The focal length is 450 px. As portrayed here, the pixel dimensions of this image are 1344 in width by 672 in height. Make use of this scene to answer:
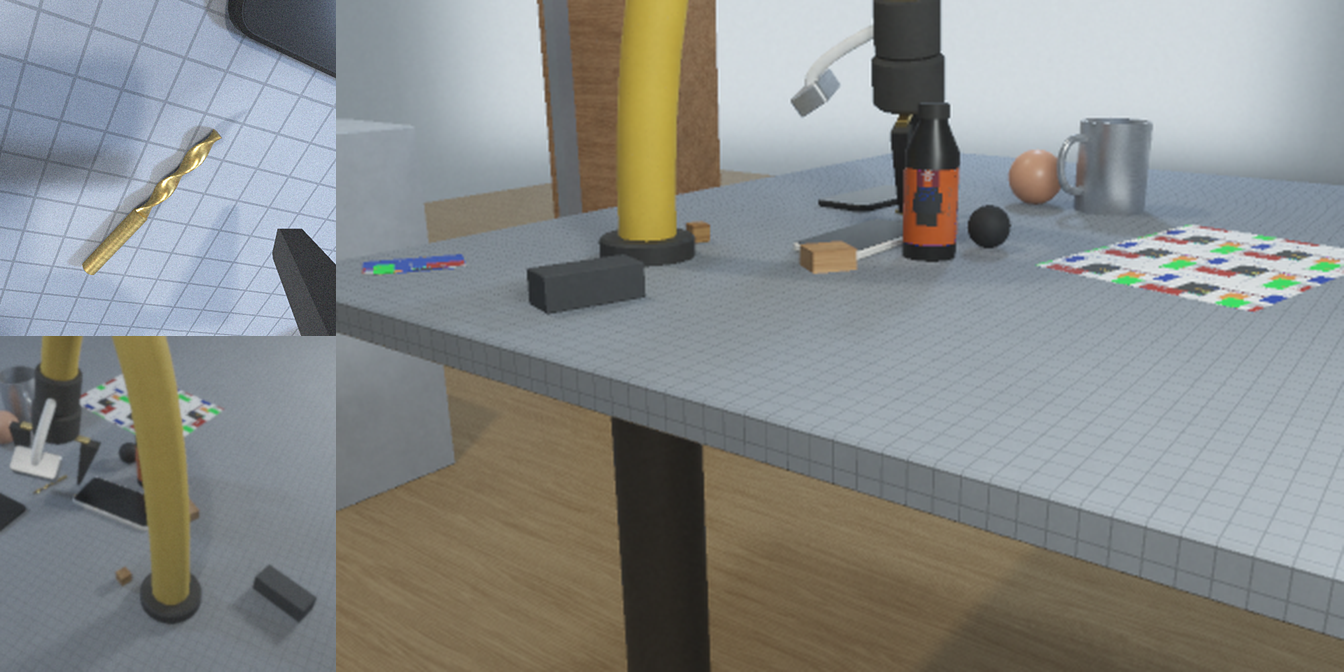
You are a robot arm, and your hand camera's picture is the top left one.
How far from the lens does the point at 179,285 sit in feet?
0.66

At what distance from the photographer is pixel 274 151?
17.3cm

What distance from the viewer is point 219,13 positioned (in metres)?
0.14

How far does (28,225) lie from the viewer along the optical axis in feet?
0.52

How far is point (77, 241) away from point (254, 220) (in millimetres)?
74

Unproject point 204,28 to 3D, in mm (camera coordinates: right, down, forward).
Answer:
(11, -42, 138)

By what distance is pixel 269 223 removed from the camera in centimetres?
19.4

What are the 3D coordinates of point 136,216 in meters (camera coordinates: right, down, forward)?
(-0.012, 0.018, 0.163)

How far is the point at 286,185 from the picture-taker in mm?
184

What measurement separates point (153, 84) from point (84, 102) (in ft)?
0.07

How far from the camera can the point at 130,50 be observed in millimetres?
134

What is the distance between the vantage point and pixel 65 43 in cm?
12.7

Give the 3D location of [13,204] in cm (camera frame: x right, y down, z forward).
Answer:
(-5.4, 1.3, 15.2)

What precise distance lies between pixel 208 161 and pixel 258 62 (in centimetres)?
3.9

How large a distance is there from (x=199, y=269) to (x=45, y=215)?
7.5cm

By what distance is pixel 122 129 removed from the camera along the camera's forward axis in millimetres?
148
